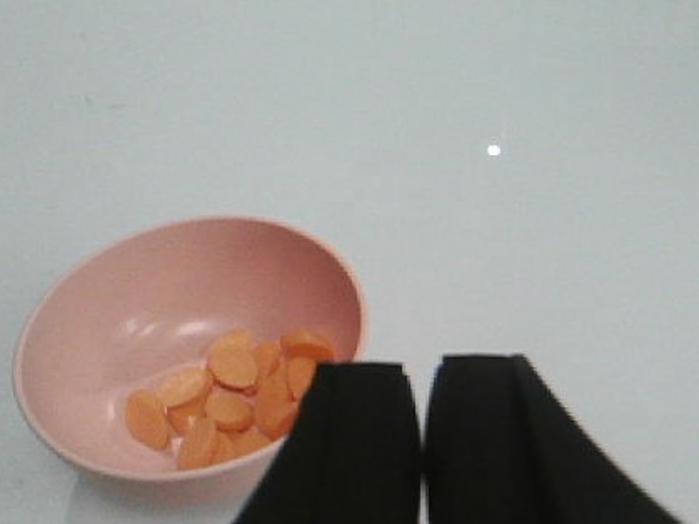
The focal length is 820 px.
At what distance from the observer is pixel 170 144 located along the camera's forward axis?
520 mm

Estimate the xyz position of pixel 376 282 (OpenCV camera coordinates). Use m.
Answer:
(0.014, 0.011, 0.425)

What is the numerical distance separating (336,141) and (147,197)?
11.9cm

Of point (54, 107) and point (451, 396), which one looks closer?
point (451, 396)

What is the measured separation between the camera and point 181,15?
0.644m

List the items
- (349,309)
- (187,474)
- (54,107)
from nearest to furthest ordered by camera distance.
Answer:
(187,474) < (349,309) < (54,107)

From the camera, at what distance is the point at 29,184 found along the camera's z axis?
495 mm

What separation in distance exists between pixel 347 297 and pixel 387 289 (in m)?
0.070

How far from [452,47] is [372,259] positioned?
9.23 inches

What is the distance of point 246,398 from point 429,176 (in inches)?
7.36

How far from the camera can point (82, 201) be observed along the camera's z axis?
0.482 m

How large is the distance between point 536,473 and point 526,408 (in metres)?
0.012

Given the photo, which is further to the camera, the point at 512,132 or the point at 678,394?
the point at 512,132

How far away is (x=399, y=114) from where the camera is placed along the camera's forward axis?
0.536m

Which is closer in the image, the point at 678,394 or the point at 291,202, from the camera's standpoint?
the point at 678,394

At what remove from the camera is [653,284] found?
0.419 m

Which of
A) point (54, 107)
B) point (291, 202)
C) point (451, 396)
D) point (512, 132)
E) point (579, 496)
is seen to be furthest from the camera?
point (54, 107)

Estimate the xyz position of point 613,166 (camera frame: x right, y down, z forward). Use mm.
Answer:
(161, -58, 491)

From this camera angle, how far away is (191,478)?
281mm

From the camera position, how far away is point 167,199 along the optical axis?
48.1cm

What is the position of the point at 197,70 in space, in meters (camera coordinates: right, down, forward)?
(-0.108, -0.136, 0.583)

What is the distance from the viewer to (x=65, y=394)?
34.6 cm

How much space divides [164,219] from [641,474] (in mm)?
280
